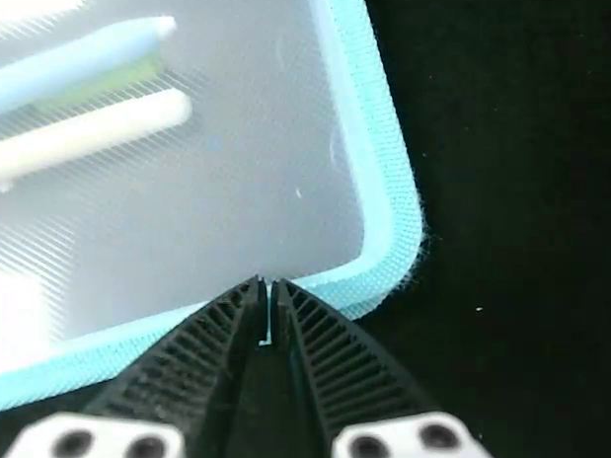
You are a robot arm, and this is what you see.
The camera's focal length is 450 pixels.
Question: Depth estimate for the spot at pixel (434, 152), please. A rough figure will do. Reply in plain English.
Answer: Along the camera's viewing axis, the spot at pixel (434, 152) is 14 centimetres out.

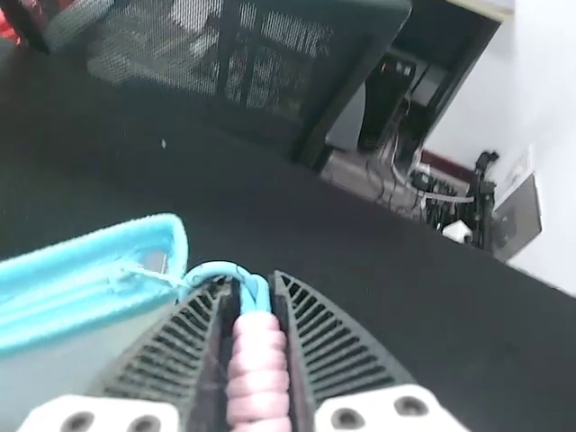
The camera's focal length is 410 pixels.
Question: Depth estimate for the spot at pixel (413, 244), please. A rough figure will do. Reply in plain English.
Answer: Along the camera's viewing axis, the spot at pixel (413, 244) is 43 centimetres out.

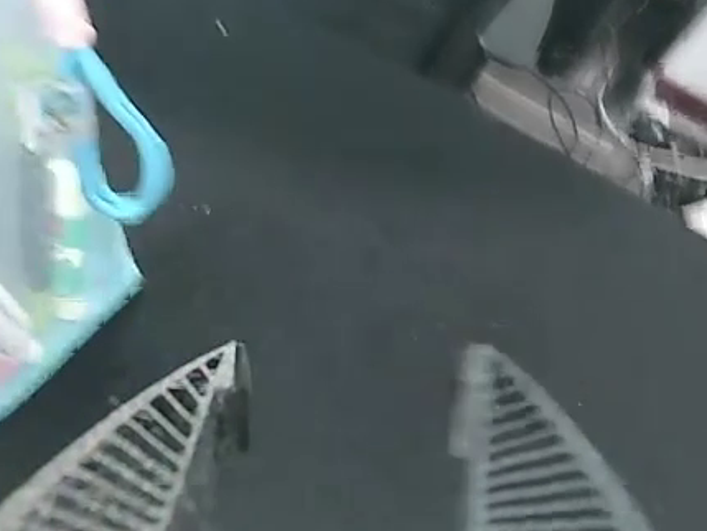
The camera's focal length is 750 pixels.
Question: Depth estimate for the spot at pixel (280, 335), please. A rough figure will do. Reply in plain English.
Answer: Along the camera's viewing axis, the spot at pixel (280, 335) is 40 centimetres out.

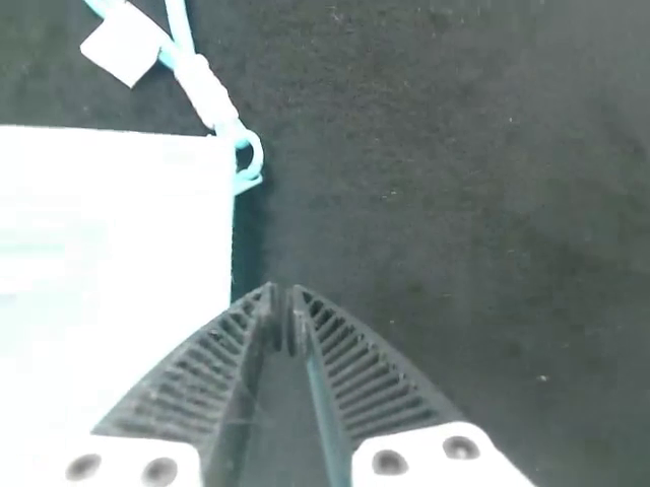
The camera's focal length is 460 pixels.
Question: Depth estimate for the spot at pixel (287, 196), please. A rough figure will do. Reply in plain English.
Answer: Along the camera's viewing axis, the spot at pixel (287, 196) is 20 centimetres out.

